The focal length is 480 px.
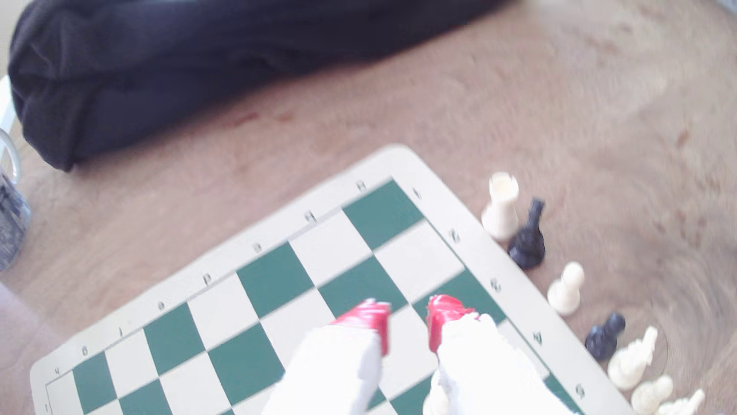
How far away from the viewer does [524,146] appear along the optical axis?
0.987 ft

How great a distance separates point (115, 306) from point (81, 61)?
0.190 metres

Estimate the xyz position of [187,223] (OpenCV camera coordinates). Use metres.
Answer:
(-0.135, 0.004, 0.295)

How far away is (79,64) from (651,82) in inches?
18.54

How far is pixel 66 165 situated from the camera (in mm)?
315

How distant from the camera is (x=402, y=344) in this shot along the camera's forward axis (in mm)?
234

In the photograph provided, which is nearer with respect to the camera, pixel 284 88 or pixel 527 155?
pixel 527 155

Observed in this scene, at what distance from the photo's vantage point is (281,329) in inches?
9.63

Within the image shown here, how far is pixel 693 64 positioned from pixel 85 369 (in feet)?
1.891

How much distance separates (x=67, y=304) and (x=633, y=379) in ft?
1.213

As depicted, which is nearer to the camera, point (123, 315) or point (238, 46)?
point (123, 315)

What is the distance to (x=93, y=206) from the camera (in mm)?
319

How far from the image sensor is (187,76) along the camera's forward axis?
1.087ft

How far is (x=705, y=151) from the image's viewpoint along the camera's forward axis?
0.283 metres

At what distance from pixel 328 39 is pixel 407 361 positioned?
250 millimetres

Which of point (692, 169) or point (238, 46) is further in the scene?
point (238, 46)

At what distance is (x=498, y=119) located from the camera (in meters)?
0.318

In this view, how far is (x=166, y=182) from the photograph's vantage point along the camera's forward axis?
321 mm

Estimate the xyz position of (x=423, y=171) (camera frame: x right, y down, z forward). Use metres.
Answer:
(0.023, -0.029, 0.296)

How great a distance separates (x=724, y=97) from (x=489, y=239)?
297 mm

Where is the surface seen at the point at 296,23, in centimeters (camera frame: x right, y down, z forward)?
(-7.0, -15.0, 33.4)
